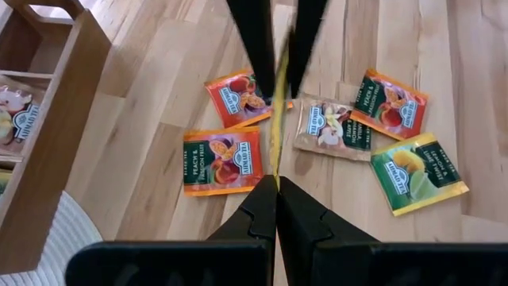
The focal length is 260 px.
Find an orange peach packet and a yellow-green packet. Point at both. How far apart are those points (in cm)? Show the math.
Orange peach packet: pixel (223, 167), depth ≈ 24.6 cm
Yellow-green packet: pixel (418, 178), depth ≈ 24.5 cm
Difference across the image ≈ 18.8 cm
Depth difference = 24.6 − 24.5 = 0.1 cm
Total distance = √(difference across the image² + depth difference²) = √(18.8² + 0.1²) = 18.8 cm
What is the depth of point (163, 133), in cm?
26.2
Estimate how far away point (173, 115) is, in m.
0.27
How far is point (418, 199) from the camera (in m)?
0.24
